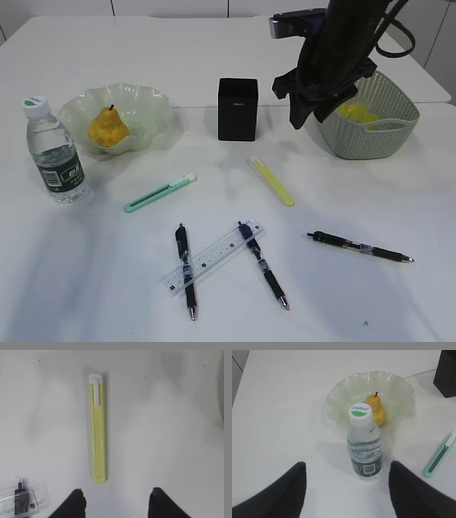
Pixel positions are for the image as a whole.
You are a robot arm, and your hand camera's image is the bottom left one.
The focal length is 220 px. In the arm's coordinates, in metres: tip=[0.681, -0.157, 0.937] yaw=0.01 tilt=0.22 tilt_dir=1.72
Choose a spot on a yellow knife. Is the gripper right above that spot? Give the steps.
Yellow knife: pixel (98, 427)
Where the gripper would land: (117, 445)
Gap right in the image ≈ -0.022 m
Gap up in the image ≈ 0.022 m
Image right, in the arm's axes = (cos(yaw), sin(yaw)) = (cos(0.01), sin(0.01)) = (1.000, 0.010)
Image up, in the arm's axes = (-sin(yaw), cos(yaw)) = (-0.010, 1.000)
Move = gap right · image right + gap up · image up = -0.022 · (1.000, 0.010) + 0.022 · (-0.010, 1.000) = (-0.022, 0.022) m
Goal = tip + move = (0.681, -0.157) + (-0.022, 0.022) = (0.659, -0.135) m
Length of the move = √((-0.022)² + 0.022²) = 0.031 m
Lined up (within 0.02 m)? 0.031 ≥ 0.02, so no
